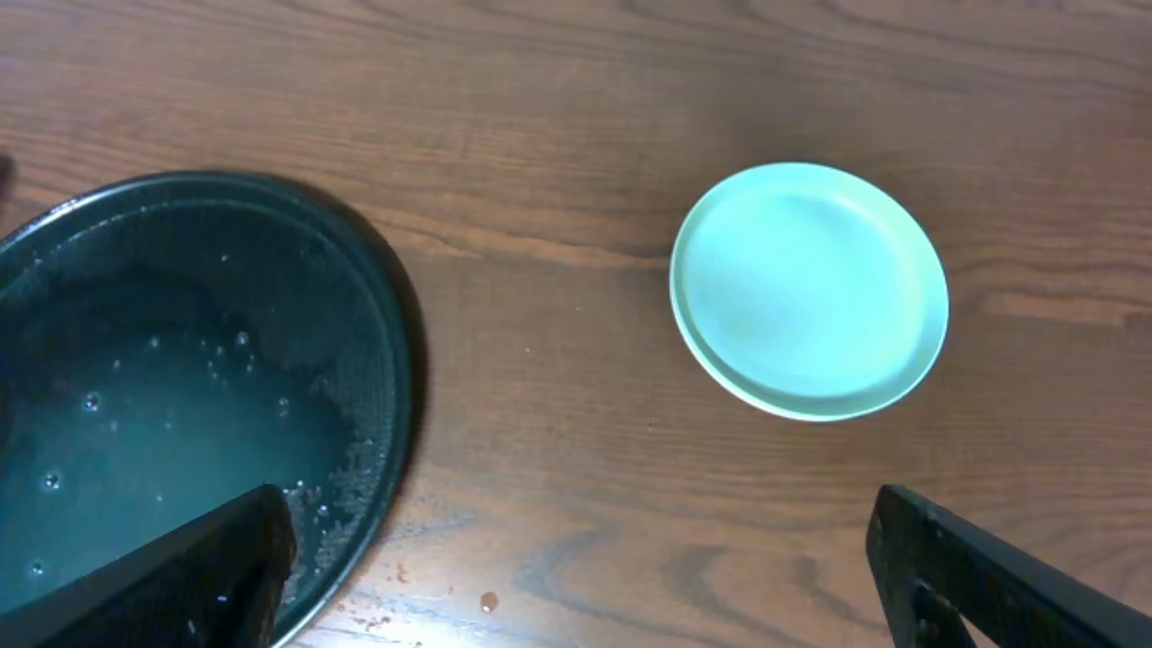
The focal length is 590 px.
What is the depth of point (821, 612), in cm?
35.6
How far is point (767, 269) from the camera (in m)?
0.418
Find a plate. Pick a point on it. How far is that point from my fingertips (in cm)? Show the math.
Where the fingertips would meet: pixel (569, 536), depth ≈ 9.5 cm
Plate: pixel (805, 278), depth ≈ 41.6 cm
Ahead = object depth - fingertip depth = 41.6 - 9.5 = 32.1 cm
Right of the fingertips ≈ 16.8 cm
Down from the fingertips ≈ -6.6 cm
Straight-line distance = sqrt(ahead^2 + right^2 + down^2) = sqrt(32.1^2 + 16.8^2 + (-6.6)^2) = 36.8 cm
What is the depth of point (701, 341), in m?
0.396
